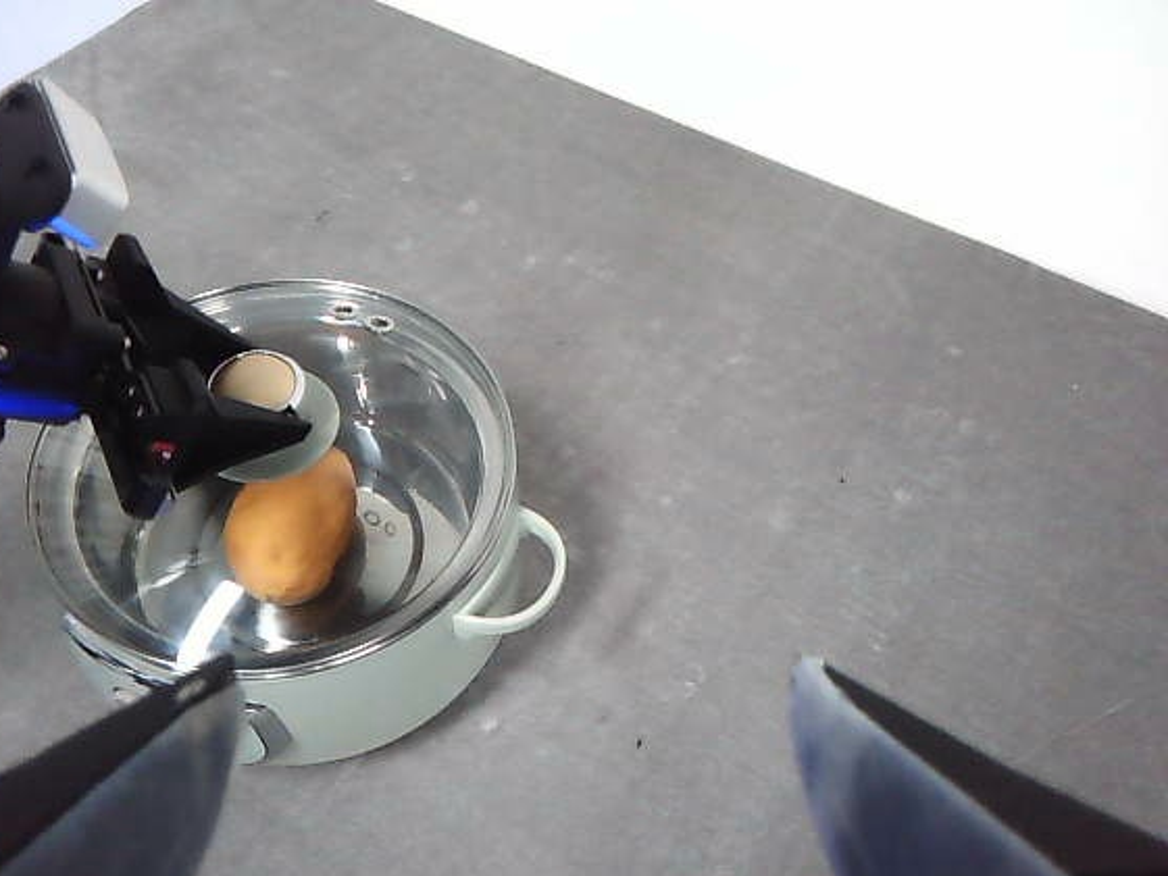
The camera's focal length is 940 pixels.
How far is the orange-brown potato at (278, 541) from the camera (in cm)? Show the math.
True size ≈ 7.1 cm
Endpoints: (230, 562), (355, 509)
Size in the image = √((355 − 230)² + (562 − 509)²) = 136 px
Distance from the camera = focal length × true size ÷ size in the image = 940 × 7.1 ÷ 136 = 49.1 cm
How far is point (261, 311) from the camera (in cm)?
52.5
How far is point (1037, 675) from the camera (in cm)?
56.7
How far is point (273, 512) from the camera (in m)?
0.491
